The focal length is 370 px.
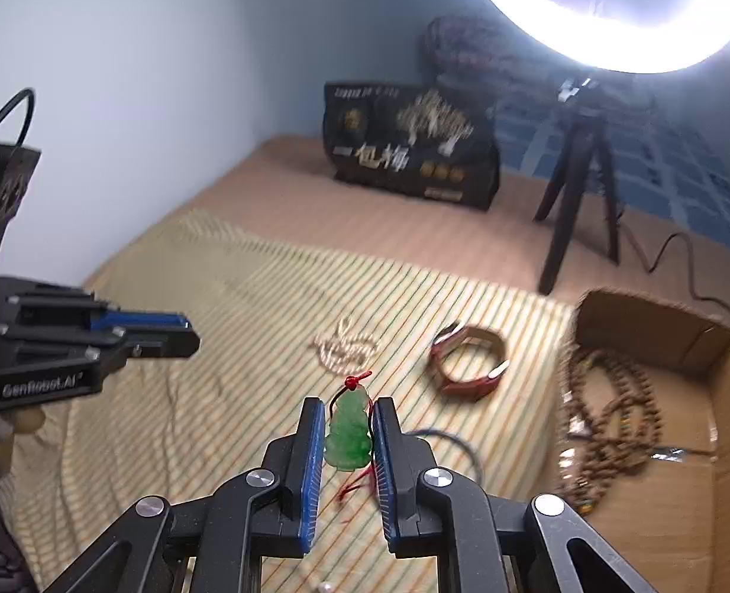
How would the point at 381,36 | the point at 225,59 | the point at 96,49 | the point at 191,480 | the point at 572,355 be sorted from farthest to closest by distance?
the point at 381,36 > the point at 225,59 > the point at 96,49 > the point at 572,355 > the point at 191,480

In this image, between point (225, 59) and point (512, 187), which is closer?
point (512, 187)

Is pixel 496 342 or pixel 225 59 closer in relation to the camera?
pixel 496 342

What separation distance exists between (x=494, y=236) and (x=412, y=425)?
239 millimetres

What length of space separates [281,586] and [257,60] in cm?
73.1

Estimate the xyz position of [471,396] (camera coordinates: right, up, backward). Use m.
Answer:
(0.075, -0.069, -0.239)

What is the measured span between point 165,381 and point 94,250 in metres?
0.305

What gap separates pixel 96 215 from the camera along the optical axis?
413 millimetres

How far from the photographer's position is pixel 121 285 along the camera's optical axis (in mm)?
385

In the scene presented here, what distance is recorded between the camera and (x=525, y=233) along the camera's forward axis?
15.03 inches

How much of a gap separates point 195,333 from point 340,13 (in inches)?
32.48

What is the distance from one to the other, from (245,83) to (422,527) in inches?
26.97

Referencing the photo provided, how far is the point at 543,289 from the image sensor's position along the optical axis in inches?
12.40

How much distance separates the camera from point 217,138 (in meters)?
0.549

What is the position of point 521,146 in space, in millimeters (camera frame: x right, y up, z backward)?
(289, 277, -587)

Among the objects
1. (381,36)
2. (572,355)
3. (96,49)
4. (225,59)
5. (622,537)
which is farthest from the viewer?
(381,36)

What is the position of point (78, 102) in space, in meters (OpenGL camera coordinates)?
(-0.381, 0.272, -0.324)

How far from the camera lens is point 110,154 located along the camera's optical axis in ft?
1.312

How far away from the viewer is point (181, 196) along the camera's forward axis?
532 mm

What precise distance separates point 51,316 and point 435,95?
1.315 ft

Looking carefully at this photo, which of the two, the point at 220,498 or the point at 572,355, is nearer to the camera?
the point at 220,498

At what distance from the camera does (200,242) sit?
424 millimetres

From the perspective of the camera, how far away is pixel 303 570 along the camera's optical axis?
165 millimetres
